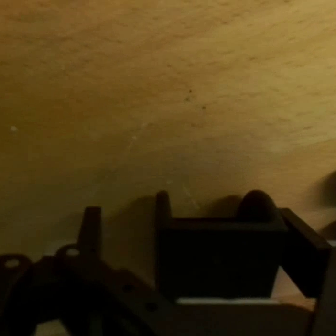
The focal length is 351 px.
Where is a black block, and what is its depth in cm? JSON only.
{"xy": [220, 258], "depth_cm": 13.9}
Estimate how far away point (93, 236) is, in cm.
13.1
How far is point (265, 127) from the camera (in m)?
0.150
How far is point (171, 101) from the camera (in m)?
0.145
